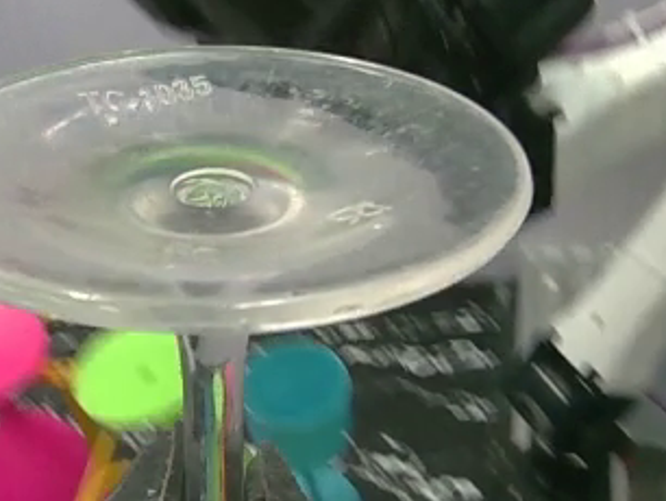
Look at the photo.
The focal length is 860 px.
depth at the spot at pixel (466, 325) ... 0.891 m
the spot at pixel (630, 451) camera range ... 0.720 m
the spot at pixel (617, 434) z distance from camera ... 0.655 m
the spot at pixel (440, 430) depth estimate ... 0.789 m
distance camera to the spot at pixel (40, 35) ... 0.878 m
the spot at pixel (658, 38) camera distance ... 0.481 m
